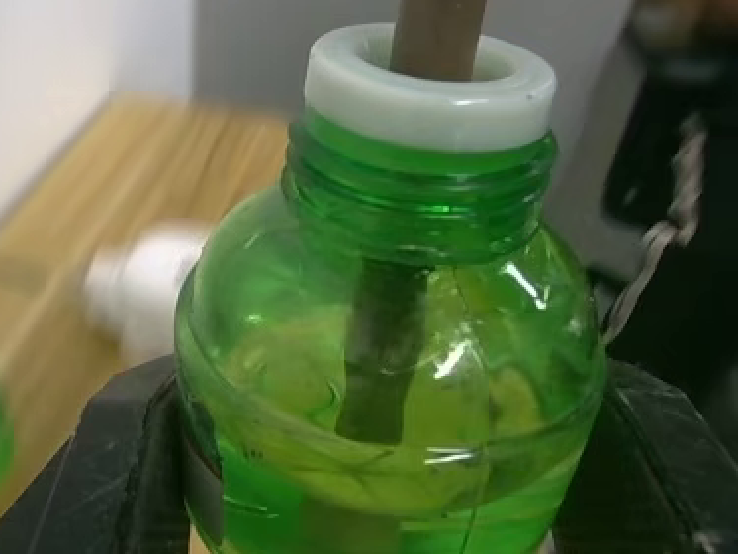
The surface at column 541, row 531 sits 8 cm from the camera.
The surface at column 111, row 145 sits 52 cm from the camera.
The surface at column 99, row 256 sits 41 cm from the camera.
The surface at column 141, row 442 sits 7 cm from the camera.
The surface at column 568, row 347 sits 7 cm from the camera.
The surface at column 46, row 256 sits 40 cm from the camera.
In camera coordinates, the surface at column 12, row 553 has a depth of 6 cm.
